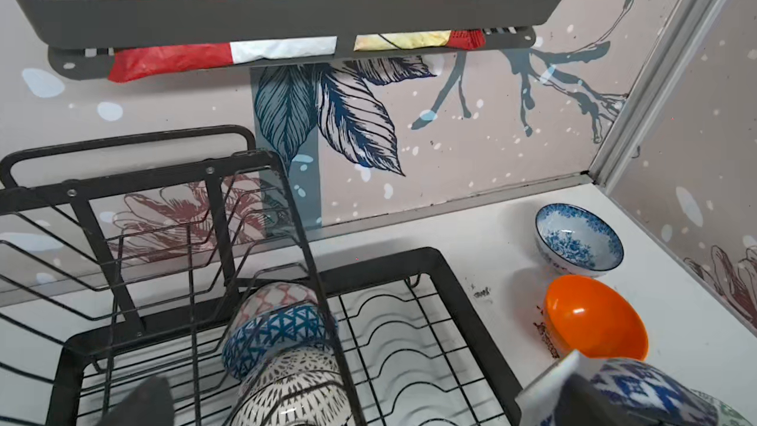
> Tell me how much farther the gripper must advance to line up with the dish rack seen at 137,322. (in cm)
About 22.7 centimeters
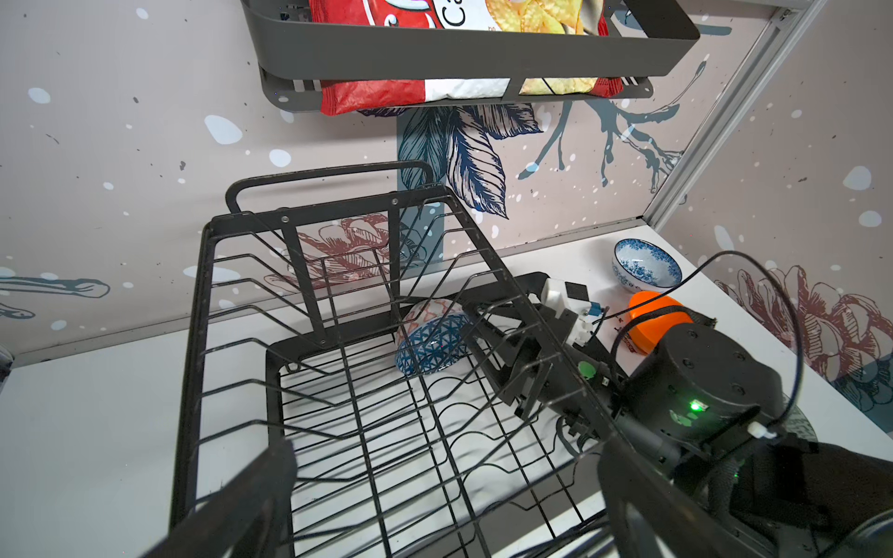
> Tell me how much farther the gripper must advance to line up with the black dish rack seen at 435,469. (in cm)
About 15.7 centimeters
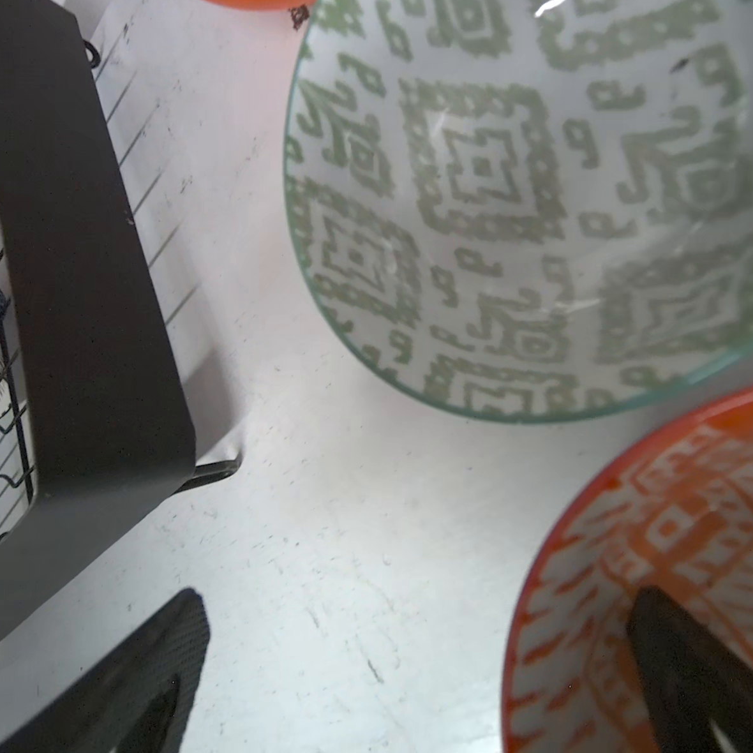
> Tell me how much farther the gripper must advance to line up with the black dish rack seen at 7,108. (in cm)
About 14.4 centimeters
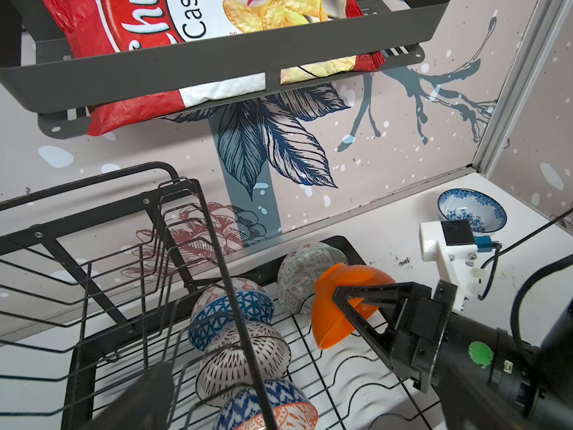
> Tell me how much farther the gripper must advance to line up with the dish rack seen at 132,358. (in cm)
About 20.7 centimeters
